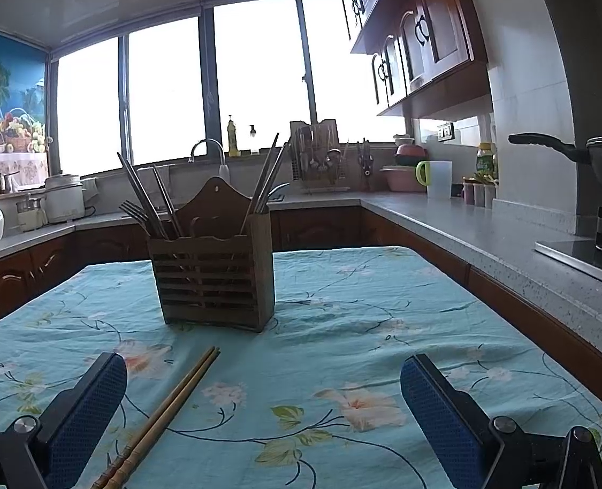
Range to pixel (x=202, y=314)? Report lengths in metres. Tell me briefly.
Pixel (x=202, y=314) lies at roughly 0.395 m from the camera.

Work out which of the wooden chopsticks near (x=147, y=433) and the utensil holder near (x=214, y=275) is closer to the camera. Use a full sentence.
Comparing the wooden chopsticks near (x=147, y=433) with the utensil holder near (x=214, y=275), the nearer to the camera is the wooden chopsticks.

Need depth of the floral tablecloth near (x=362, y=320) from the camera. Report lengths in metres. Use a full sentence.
From the viewpoint of this photo, the floral tablecloth near (x=362, y=320) is 0.383 m away.

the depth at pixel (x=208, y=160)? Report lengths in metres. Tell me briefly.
Pixel (x=208, y=160) is at a depth of 1.909 m.

